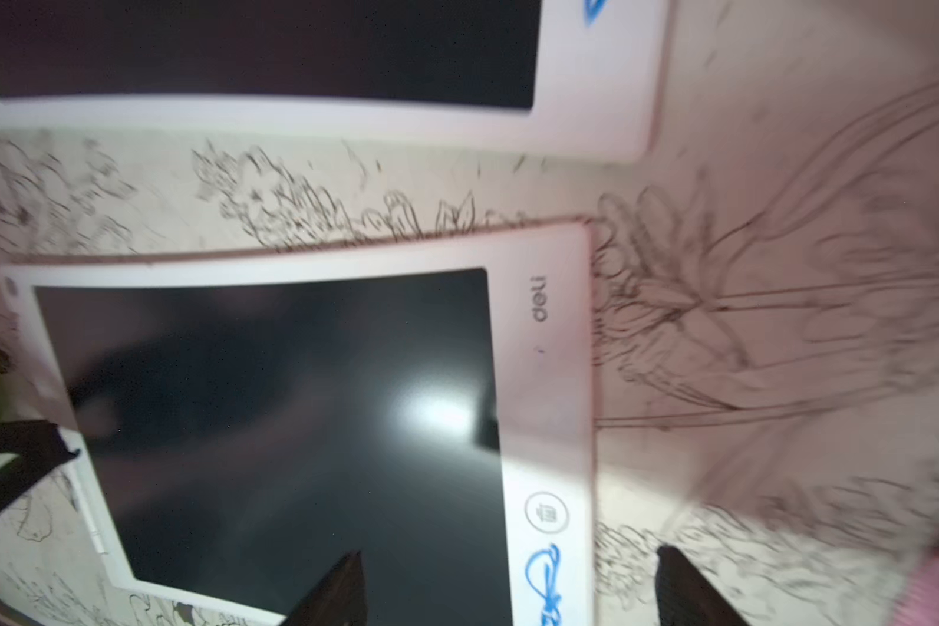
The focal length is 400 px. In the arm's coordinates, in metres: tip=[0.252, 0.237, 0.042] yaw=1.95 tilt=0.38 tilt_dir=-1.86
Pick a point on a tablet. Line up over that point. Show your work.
Tablet: pixel (313, 406)
Where the gripper would land: (544, 492)
Error right in the picture ≈ -0.086 m
Error up in the picture ≈ 0.018 m
Picture right, in the arm's axes = (cos(yaw), sin(yaw)) = (cos(1.95), sin(1.95)) = (-0.370, 0.929)
Picture up, in the arm's axes = (-sin(yaw), cos(yaw)) = (-0.929, -0.370)
Move = error right × picture right + error up × picture up = -0.086 × (-0.370, 0.929) + 0.018 × (-0.929, -0.370) = (0.015, -0.087) m
New position = tip + move = (0.252, 0.237) + (0.015, -0.087) = (0.267, 0.150) m
Distance to move = √(0.015² + (-0.087)²) = 0.088 m
Lined up already (within 0.02 m)? 0.088 ≥ 0.02, so no
